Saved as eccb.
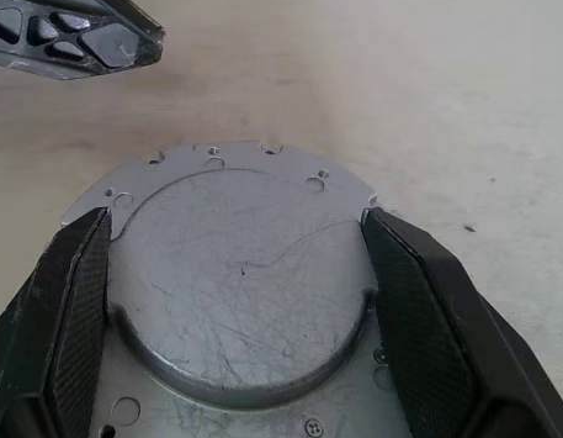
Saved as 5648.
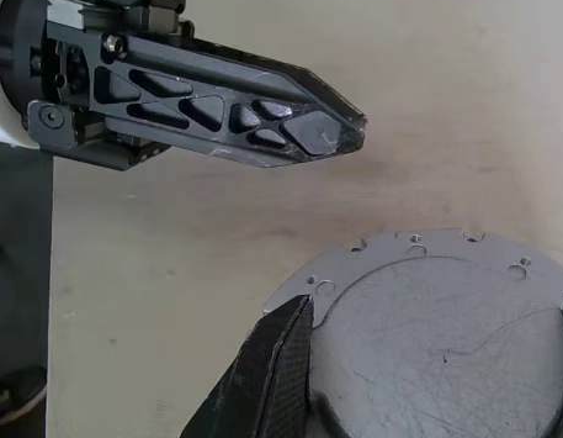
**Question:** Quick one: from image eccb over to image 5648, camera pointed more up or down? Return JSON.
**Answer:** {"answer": "up"}

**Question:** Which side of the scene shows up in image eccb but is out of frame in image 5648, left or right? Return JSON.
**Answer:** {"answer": "right"}

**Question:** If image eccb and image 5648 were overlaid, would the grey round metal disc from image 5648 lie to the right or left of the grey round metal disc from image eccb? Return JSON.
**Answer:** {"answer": "right"}

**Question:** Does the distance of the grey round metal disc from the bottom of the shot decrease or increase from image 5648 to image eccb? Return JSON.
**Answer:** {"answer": "increase"}

